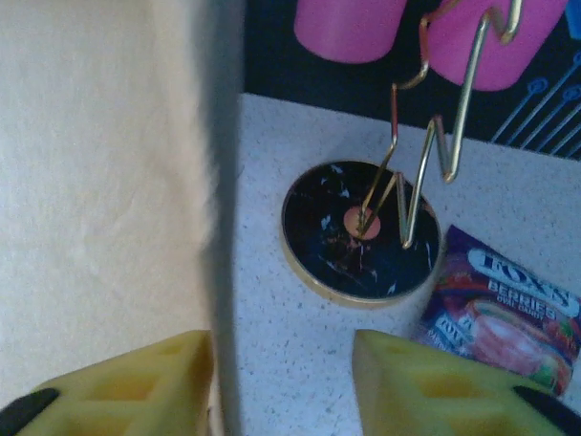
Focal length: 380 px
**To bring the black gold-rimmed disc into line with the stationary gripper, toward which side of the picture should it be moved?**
left

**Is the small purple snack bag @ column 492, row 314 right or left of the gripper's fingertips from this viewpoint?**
right

